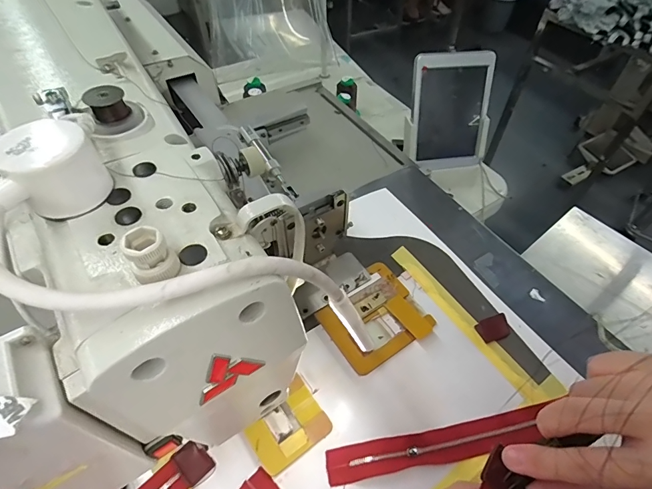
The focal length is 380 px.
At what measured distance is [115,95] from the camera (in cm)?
25.0

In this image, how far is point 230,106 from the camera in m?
0.747

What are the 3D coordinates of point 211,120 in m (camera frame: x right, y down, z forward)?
(-0.175, -0.192, 0.610)

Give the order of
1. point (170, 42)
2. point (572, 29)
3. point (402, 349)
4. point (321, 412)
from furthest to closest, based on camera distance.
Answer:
point (572, 29)
point (170, 42)
point (402, 349)
point (321, 412)

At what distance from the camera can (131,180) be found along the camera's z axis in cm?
22.3

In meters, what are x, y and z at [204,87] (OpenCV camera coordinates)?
(-0.215, -0.279, 0.703)

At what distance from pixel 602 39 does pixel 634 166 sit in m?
1.196

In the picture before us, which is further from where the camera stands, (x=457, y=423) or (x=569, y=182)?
(x=569, y=182)

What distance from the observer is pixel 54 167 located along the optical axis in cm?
19.4

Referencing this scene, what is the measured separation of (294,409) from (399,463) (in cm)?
11.4

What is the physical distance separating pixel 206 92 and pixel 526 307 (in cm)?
63.5

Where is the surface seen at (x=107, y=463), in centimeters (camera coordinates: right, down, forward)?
(-11.8, 11.9, 21.9)

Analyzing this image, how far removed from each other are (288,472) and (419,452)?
0.124 meters

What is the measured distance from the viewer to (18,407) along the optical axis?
160mm

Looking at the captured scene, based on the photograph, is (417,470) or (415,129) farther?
(415,129)

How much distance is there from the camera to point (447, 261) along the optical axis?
508mm

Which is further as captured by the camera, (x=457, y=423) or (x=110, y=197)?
(x=457, y=423)

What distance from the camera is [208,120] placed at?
0.612 metres

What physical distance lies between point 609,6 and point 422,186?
1.116 m

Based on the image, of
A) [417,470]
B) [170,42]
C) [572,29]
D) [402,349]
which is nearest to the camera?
[417,470]

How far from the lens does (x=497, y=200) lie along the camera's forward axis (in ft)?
2.489

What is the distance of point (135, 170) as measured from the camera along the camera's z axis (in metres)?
0.228

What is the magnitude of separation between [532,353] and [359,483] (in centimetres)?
24.1
